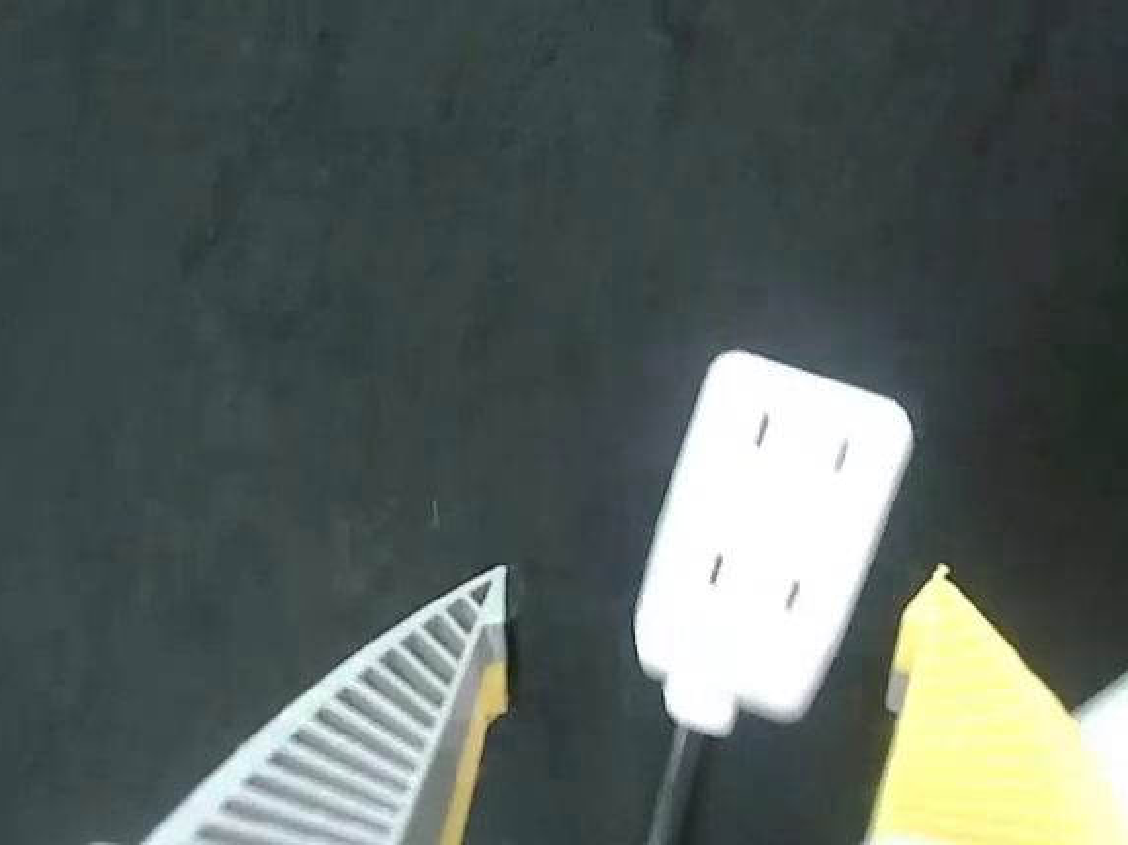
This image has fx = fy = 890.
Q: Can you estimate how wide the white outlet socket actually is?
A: 3.0 centimetres.
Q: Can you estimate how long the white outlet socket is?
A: 5.8 centimetres.
